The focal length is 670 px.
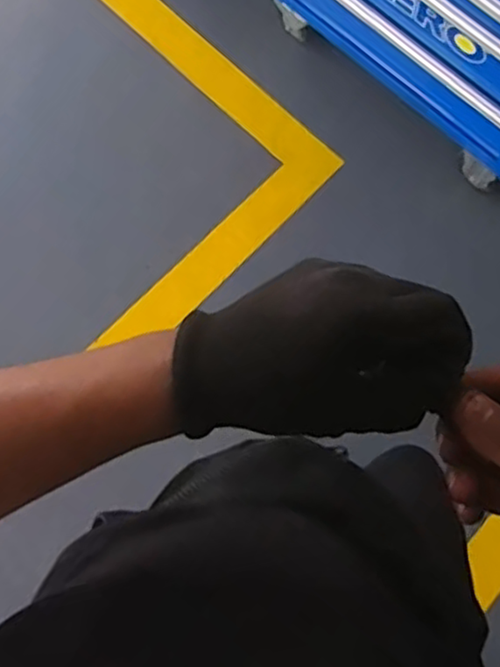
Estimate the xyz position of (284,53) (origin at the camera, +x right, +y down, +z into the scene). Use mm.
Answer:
(80, -669, 1533)

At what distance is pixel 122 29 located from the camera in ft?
5.243

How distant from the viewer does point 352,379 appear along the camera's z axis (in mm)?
325

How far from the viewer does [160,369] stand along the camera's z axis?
0.333 metres

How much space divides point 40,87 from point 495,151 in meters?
1.106

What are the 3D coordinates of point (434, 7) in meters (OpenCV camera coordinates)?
(0.322, -0.568, 1.083)

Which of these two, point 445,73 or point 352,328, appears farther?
point 445,73

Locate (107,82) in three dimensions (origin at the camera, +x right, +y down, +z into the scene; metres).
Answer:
(-0.352, -0.617, 1.623)

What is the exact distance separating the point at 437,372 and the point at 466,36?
37.96 inches

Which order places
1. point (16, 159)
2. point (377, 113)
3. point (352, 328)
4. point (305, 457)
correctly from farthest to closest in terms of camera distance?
point (16, 159), point (377, 113), point (305, 457), point (352, 328)

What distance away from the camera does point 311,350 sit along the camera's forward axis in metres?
0.322

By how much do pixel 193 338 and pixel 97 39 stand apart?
150.8 cm

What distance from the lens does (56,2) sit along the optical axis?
5.301ft

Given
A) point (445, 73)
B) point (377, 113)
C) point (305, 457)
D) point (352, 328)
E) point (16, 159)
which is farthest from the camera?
point (16, 159)

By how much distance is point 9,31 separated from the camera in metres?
1.644

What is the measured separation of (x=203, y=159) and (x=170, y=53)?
289 millimetres

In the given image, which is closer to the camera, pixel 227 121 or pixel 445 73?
pixel 445 73

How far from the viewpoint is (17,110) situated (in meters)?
1.649

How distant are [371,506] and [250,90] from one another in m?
1.174

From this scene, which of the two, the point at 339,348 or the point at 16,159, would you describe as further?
the point at 16,159

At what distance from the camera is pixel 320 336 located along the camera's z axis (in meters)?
0.318

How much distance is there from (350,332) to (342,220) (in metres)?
1.265

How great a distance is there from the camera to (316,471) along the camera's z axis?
0.584m
